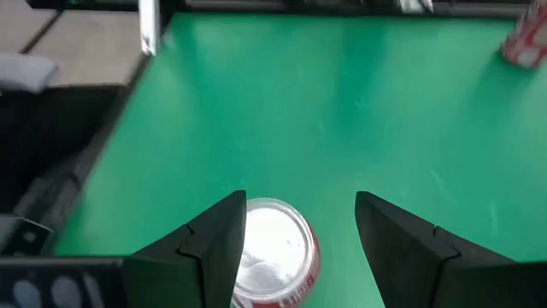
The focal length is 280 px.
Relative to the gripper, how far over to the left or right is the red Coca-Cola can at pixel (279, 264)?
=> left by 0.009 m
Is the red Coca-Cola can at pixel (279, 264) still farther away than 0.04 m along the line the tool tip is pointing?
=> nope
